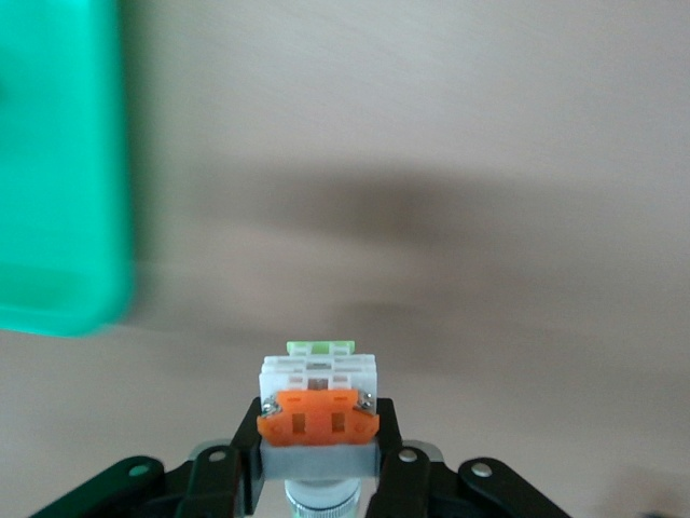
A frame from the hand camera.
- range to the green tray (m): 0.21
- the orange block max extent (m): 0.04
